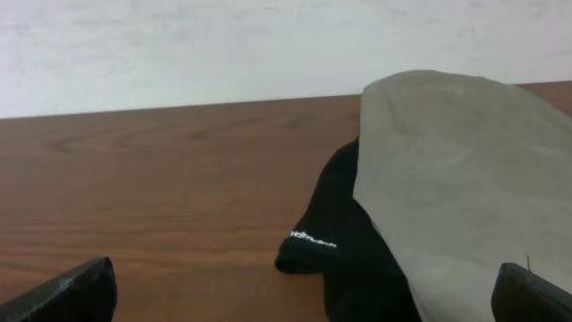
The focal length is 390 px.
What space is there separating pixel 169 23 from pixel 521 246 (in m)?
0.52

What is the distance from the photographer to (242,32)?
0.56m

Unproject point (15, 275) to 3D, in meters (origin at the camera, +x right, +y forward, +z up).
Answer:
(-0.231, 0.340, -0.098)

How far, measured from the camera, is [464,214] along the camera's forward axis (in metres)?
0.28

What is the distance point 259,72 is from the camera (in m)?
0.60

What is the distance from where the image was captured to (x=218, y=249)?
1.134 ft

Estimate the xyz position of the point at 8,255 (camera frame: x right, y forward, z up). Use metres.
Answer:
(-0.253, 0.363, -0.086)

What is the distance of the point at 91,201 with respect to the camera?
1.384 ft

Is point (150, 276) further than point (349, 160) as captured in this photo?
No

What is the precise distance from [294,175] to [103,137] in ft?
0.96

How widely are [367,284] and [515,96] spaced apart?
1.183 feet

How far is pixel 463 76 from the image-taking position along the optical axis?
545 millimetres

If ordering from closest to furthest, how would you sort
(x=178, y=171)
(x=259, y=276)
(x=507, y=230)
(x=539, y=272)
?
(x=539, y=272), (x=507, y=230), (x=259, y=276), (x=178, y=171)

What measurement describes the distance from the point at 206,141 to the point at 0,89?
36.7cm

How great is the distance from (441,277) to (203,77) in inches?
18.61

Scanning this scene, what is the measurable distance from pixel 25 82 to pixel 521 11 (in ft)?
2.50

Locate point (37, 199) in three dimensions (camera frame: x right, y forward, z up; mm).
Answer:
(-273, 435, -42)

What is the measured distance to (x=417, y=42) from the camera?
567 millimetres

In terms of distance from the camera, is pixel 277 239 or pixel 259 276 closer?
pixel 259 276

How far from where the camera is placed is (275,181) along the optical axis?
42.5cm

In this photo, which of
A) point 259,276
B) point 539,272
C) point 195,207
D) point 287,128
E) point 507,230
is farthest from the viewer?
point 287,128

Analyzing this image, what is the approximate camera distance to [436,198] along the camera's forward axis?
305 millimetres

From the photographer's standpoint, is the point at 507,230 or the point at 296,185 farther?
the point at 296,185
